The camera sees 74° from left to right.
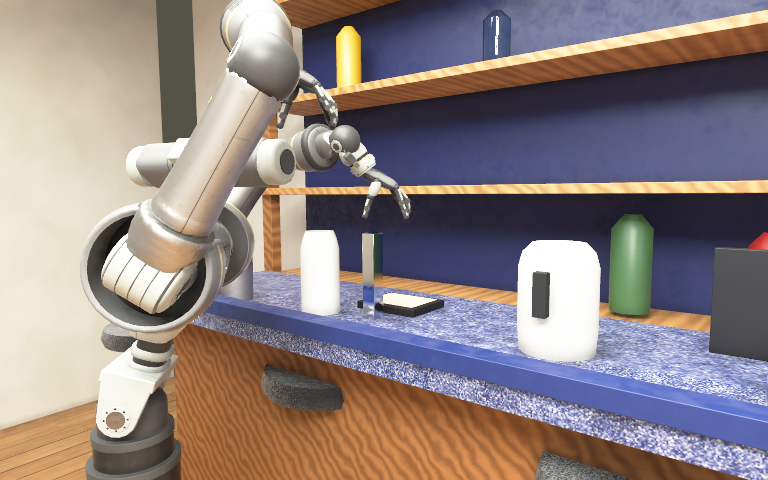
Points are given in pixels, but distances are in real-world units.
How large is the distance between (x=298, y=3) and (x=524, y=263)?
1555mm

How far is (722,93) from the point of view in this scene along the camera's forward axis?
139.3 cm

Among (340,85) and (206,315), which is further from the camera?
(340,85)

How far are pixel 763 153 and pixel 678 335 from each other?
1.908ft

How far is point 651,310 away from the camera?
1521mm

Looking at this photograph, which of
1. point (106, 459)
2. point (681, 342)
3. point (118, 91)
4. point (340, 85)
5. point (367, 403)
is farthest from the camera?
point (118, 91)

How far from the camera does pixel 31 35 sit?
9.178ft

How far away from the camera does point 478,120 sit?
185.1 cm

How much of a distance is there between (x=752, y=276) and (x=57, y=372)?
3.39m

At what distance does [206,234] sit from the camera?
2.345 ft

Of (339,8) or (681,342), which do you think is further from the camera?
(339,8)

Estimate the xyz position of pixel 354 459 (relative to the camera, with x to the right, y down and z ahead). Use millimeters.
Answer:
(-77, 570, 1315)

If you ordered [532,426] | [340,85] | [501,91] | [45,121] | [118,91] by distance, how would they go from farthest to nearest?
1. [118,91]
2. [45,121]
3. [340,85]
4. [501,91]
5. [532,426]

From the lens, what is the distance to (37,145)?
2848 mm

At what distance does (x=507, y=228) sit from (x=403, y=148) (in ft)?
1.82

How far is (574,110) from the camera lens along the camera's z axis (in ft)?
5.38

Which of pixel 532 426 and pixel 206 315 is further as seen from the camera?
pixel 206 315

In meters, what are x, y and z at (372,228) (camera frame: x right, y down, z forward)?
(-0.050, -0.050, 2.202)

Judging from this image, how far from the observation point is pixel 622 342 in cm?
113.0

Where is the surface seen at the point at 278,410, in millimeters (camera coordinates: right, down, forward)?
(-311, 503, 1493)

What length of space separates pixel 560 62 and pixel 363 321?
0.91 meters

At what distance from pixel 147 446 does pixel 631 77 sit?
1.58 m

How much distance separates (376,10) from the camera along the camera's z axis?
209.7 cm
